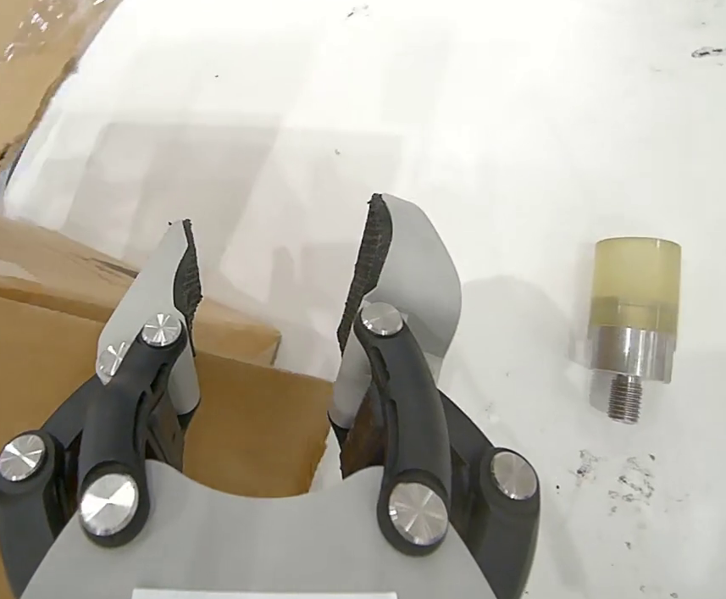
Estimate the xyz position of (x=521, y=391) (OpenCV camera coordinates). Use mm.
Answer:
(59, 35, 178)

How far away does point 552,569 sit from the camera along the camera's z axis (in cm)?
16.6

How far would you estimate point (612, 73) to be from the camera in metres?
0.178

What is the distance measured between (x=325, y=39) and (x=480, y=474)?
263mm

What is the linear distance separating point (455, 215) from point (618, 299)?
0.073m

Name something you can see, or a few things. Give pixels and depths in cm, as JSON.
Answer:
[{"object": "yellowish cap", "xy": [629, 318], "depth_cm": 14.9}]

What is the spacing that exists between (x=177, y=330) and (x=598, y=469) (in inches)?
6.10

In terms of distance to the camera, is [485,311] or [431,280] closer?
[431,280]

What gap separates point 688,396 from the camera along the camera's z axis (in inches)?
6.21

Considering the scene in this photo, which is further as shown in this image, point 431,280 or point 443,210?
point 443,210

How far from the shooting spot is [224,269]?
24.9 centimetres

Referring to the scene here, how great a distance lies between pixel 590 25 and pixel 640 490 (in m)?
0.188

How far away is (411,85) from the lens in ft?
0.707

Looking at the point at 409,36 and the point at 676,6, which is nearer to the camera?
the point at 676,6

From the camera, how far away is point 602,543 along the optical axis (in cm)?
16.2

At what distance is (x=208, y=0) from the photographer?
1.006ft

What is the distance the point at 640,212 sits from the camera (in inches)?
6.67

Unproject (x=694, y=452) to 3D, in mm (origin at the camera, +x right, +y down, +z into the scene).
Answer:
(107, 50, 155)
